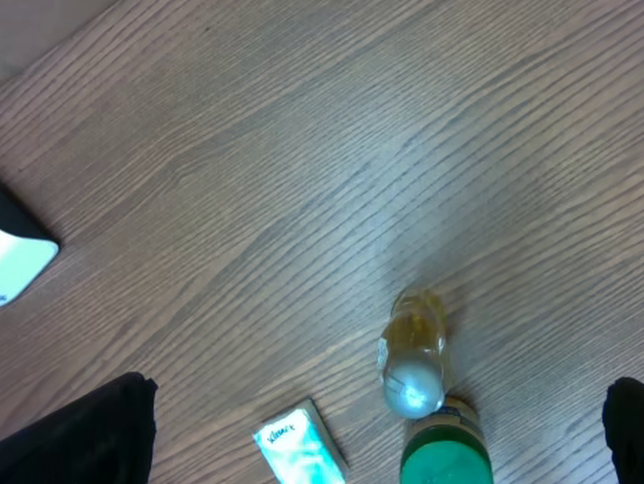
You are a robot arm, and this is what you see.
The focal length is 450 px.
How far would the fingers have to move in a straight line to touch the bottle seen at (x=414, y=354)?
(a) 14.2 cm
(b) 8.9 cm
(a) 14.2 cm

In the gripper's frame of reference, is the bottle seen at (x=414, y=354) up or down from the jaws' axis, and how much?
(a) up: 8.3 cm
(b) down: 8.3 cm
(b) down: 8.3 cm

